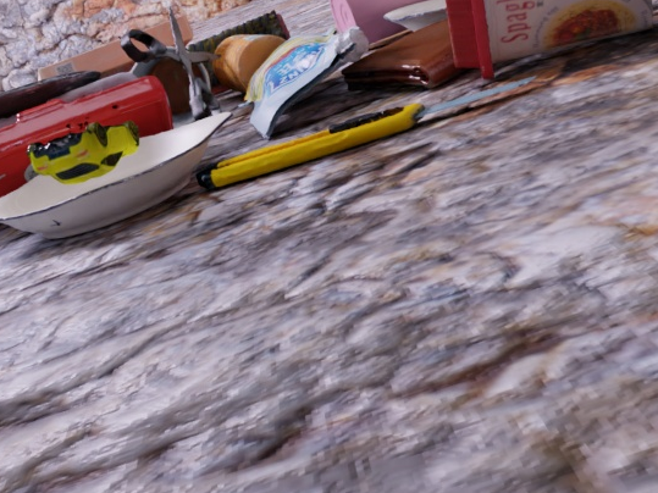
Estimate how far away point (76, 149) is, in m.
0.696
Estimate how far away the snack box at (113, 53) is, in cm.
113.3
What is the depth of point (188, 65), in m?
1.066
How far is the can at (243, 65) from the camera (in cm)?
107.9
